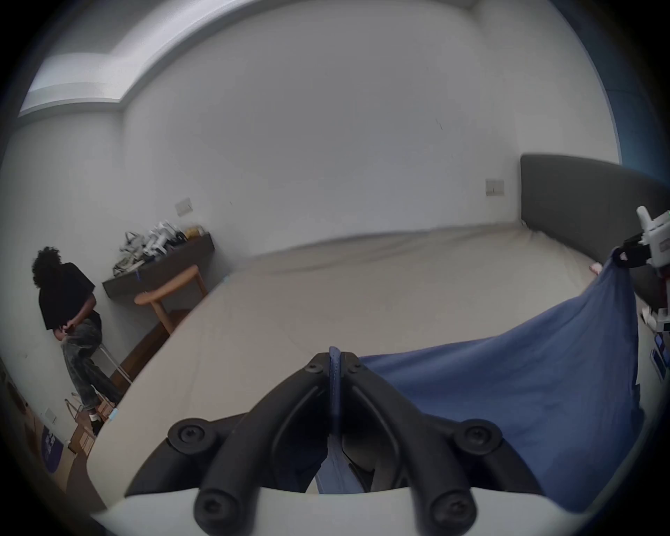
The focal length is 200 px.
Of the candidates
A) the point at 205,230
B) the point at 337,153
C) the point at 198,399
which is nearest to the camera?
the point at 198,399

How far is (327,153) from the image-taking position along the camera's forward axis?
100.0cm

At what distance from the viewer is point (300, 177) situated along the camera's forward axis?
3.502 feet

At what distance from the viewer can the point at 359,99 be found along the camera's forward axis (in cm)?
84.3

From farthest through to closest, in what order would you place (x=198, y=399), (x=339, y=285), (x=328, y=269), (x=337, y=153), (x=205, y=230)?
(x=205, y=230) > (x=337, y=153) > (x=328, y=269) > (x=339, y=285) > (x=198, y=399)

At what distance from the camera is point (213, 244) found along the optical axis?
1285 millimetres

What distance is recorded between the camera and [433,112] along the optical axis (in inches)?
32.79

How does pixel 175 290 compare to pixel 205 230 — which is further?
pixel 205 230

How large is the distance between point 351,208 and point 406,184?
355 mm

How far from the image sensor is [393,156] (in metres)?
0.983

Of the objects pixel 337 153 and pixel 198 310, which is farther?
pixel 337 153

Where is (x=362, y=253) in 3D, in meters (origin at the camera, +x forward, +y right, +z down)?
(0.967, 0.133, -0.076)

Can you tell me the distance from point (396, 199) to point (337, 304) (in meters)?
0.781

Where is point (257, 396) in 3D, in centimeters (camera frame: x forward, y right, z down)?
(35.6, -17.2, 28.2)

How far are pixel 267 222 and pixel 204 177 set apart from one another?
581 millimetres

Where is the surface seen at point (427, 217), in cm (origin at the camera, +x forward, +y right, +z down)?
(111.7, 56.8, -31.8)

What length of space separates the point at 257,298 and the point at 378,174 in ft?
2.981

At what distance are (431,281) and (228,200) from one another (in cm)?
126.2

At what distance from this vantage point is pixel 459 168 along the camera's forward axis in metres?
0.963

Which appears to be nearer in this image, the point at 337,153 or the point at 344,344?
the point at 344,344

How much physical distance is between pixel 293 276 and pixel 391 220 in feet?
2.203

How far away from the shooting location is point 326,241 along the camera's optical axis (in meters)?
1.223

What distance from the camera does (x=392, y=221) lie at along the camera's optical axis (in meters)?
1.147
